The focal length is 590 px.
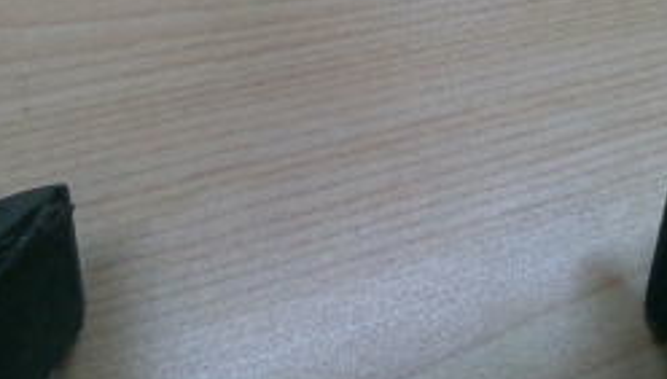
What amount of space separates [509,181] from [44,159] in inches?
3.52

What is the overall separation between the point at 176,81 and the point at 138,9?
0.069ft

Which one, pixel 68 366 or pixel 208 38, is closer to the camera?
pixel 68 366

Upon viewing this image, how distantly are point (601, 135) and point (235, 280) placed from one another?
0.254 ft

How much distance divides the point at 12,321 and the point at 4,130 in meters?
0.058

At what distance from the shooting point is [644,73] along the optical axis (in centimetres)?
12.6

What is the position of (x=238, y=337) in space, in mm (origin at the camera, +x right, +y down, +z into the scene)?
(-16, 25, 99)

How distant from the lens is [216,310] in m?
0.100

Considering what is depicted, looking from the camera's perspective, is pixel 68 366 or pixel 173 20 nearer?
pixel 68 366

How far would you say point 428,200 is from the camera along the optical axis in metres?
0.111

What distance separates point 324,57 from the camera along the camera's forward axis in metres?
0.122

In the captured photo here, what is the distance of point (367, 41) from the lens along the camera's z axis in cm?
12.4

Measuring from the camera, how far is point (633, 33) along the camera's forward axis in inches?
5.13

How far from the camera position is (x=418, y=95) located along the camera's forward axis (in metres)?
0.120

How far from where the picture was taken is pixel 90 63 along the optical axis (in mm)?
118

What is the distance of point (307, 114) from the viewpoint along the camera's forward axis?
11.6 cm

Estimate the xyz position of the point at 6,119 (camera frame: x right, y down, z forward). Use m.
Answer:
(-0.065, -0.014, 0.112)

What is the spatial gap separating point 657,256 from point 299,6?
8.4 cm

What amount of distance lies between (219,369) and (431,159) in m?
0.055

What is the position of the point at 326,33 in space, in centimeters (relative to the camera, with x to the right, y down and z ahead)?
(-0.2, -3.3, 12.4)

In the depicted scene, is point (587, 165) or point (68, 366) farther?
point (587, 165)
